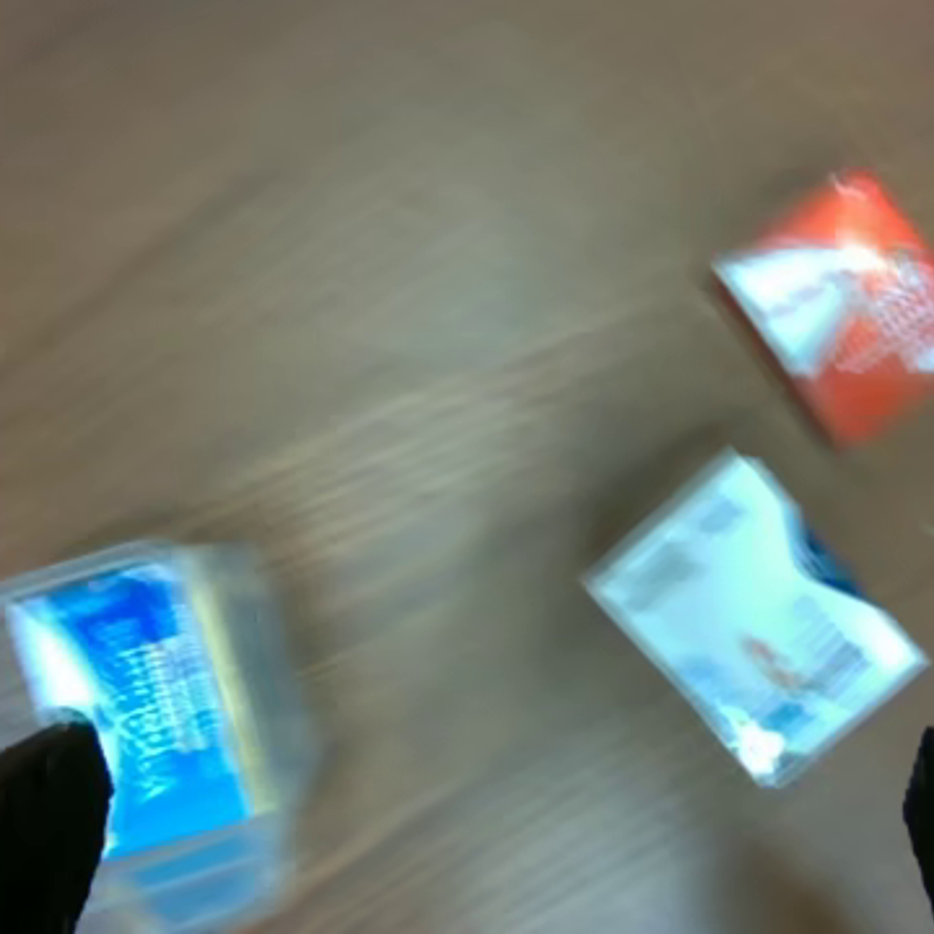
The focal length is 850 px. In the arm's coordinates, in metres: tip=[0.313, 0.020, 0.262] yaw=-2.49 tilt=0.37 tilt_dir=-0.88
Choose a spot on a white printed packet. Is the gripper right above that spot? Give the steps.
White printed packet: at (725, 592)
Where the gripper would land: (509, 507)
Error right in the image ≈ 0.085 m
Error up in the image ≈ -0.028 m
Image right, in the arm's axes = (cos(yaw), sin(yaw)) = (cos(-2.49), sin(-2.49)) = (-0.795, -0.606)
Image up, in the arm's axes = (-sin(yaw), cos(yaw)) = (0.606, -0.795)
Move = error right × image right + error up × image up = 0.085 × (-0.795, -0.606) + (-0.028) × (0.606, -0.795) = (-0.085, -0.029) m
Goal = tip + move = (0.313, 0.020) + (-0.085, -0.029) = (0.228, -0.009) m
Length of the move = √((-0.085)² + (-0.029)²) = 0.090 m
Lined up (within 0.02 m)? 0.090 ≥ 0.02, so no
